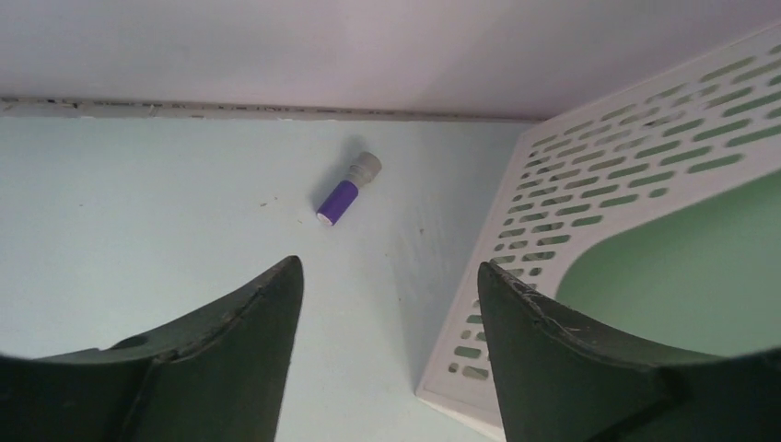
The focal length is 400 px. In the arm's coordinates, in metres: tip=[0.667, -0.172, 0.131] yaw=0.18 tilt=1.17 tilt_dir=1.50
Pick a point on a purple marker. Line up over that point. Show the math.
Purple marker: at (365, 169)
Spot straight below the gripper: (298, 285)
Offset right in the image ≈ 0.038 m
Offset up in the image ≈ 0.076 m
Image right, in the arm's axes = (cos(yaw), sin(yaw)) = (cos(0.18), sin(0.18)) = (0.984, 0.179)
Image up, in the arm's axes = (-sin(yaw), cos(yaw)) = (-0.179, 0.984)
Move = offset right * image right + offset up * image up = 0.038 * (0.984, 0.179) + 0.076 * (-0.179, 0.984) = (0.024, 0.082) m
New position = tip + move = (0.667, -0.172) + (0.024, 0.082) = (0.691, -0.090) m
Length of the move = sqrt(0.024^2 + 0.082^2) = 0.085 m
Already lined up (within 0.02 m)? 0.085 >= 0.02, so no
